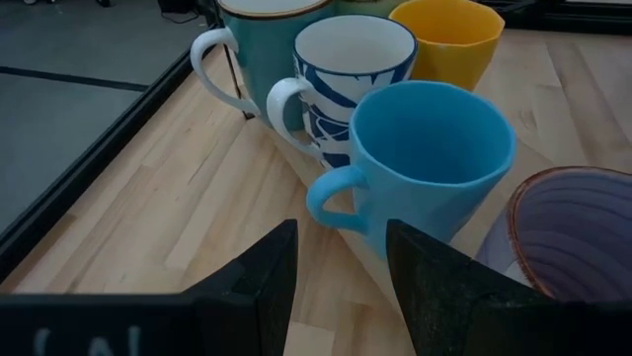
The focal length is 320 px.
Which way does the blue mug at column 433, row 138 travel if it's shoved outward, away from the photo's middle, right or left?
Right.
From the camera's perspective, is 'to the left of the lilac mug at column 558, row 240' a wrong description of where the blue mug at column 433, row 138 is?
No.
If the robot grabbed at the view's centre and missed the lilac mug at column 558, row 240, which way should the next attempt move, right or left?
Right.
